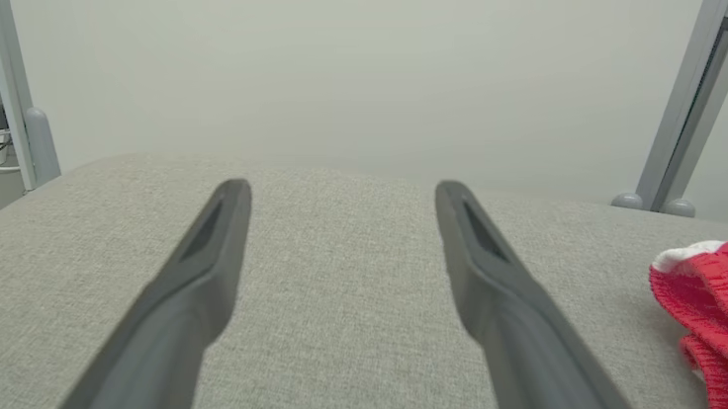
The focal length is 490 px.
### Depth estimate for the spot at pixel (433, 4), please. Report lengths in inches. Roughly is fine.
Approximately 24 inches.

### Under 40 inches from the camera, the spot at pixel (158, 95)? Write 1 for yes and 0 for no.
1

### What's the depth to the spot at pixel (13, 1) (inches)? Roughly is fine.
I'd say 28 inches.

